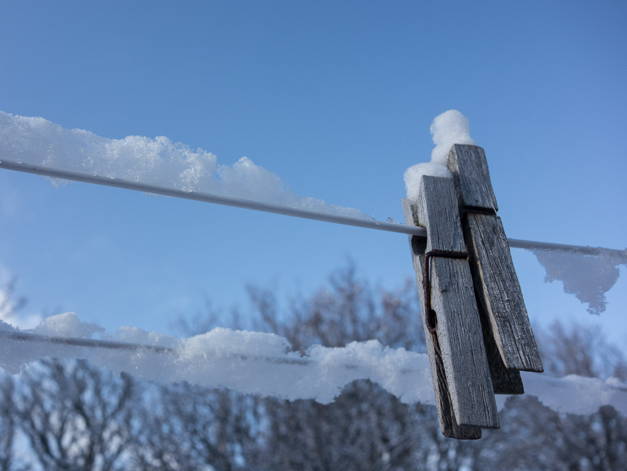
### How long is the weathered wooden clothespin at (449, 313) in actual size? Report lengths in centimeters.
7.2 centimetres.

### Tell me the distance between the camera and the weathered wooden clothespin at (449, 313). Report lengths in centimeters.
11.3 centimetres.

